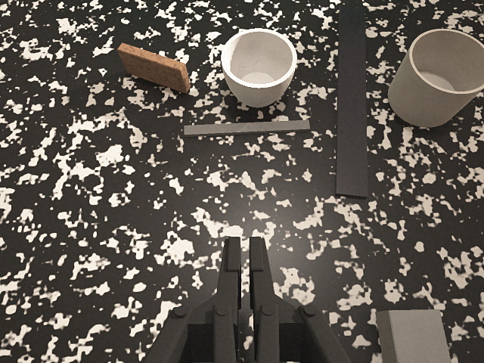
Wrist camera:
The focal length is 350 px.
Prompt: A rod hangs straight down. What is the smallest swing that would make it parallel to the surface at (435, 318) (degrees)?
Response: 90

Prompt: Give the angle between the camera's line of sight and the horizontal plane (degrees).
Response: 67

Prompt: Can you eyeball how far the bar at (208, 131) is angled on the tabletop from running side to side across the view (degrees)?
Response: 3

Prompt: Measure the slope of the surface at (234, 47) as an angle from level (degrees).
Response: 86

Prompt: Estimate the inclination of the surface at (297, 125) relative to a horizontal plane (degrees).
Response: 1

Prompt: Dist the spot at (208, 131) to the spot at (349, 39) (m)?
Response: 0.188

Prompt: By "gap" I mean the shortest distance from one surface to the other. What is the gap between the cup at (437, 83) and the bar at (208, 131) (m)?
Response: 0.086

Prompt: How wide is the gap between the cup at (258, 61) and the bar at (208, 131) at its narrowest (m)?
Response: 0.015

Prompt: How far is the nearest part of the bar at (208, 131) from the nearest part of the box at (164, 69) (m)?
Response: 0.040

